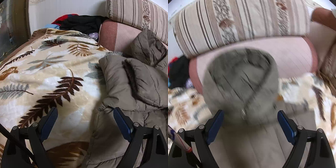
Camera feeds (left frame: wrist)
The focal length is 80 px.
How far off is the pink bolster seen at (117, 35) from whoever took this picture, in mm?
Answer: 374 millimeters
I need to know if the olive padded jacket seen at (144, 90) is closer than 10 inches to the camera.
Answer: yes
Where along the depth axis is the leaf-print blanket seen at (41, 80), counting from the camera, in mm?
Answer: 188 millimeters
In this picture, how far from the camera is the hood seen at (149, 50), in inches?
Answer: 9.8 inches
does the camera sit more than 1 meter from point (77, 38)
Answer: no
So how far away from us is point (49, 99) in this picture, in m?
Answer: 0.165 meters
